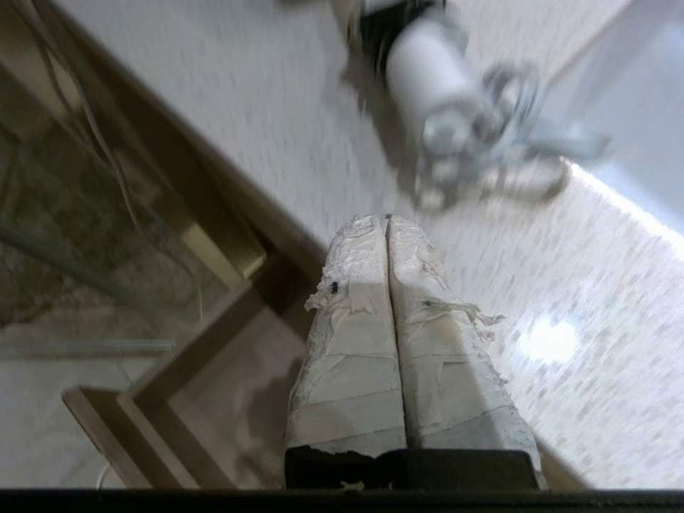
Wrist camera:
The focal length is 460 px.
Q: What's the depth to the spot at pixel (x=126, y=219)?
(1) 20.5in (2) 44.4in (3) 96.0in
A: (2) 44.4in
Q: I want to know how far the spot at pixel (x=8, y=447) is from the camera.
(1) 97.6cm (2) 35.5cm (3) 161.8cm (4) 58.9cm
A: (1) 97.6cm
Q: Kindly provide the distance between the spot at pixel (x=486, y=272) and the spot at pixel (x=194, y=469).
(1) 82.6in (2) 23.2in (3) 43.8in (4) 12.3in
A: (2) 23.2in
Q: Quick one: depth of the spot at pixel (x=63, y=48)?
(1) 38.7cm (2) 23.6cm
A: (1) 38.7cm
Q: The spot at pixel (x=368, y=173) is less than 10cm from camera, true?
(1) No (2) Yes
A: (1) No
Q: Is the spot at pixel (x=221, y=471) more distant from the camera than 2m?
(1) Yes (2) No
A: (2) No
